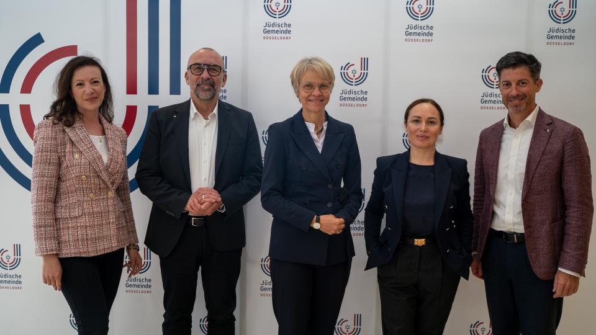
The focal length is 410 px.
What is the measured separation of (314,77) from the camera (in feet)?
7.72

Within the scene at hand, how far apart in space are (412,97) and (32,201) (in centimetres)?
266

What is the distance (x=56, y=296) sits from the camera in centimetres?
338

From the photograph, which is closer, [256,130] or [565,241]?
[565,241]

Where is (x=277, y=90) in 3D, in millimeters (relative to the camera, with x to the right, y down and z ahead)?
(-165, -609, 3254)

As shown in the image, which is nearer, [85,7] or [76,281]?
[76,281]

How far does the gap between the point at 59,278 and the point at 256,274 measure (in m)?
1.48

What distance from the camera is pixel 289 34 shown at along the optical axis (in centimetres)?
322

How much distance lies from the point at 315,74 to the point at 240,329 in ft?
7.05

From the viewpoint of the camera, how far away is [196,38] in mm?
3230

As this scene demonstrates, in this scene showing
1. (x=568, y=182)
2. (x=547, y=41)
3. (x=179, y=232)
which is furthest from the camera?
(x=547, y=41)

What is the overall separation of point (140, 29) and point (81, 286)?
2021 millimetres

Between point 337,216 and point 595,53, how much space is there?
8.40 ft

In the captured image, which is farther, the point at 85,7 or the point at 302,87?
the point at 85,7

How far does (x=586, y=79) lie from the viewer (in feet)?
10.5

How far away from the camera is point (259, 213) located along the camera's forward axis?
3.28 meters

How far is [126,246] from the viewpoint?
259cm

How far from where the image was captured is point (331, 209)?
234 centimetres

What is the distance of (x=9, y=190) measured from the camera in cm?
334

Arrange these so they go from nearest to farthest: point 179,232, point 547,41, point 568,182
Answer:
point 568,182
point 179,232
point 547,41

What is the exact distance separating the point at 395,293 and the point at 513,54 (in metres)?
1.52

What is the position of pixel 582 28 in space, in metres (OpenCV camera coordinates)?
(2.22, -1.08, 3.19)

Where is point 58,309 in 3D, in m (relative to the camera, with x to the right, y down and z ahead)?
(-1.98, 1.17, 3.38)
